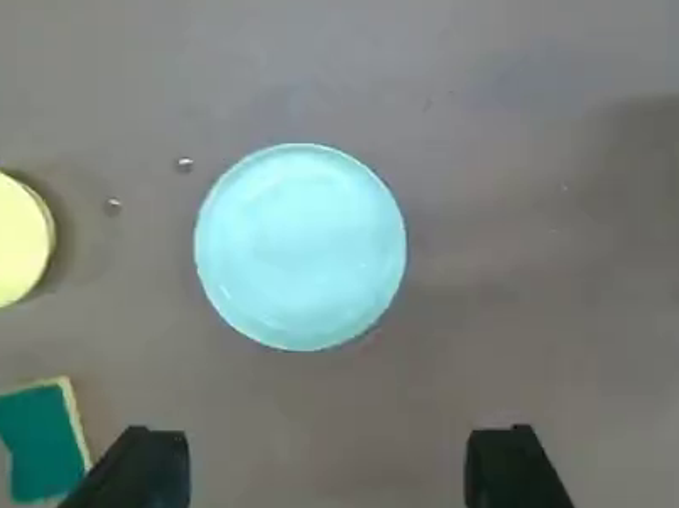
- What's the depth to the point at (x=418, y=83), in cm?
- roughly 57.1cm
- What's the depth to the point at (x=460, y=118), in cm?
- roughly 57.7cm
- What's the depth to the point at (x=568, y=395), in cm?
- roughly 62.5cm
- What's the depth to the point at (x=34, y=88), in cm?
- roughly 56.9cm
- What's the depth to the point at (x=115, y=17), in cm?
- roughly 55.9cm
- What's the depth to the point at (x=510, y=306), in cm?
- roughly 60.8cm
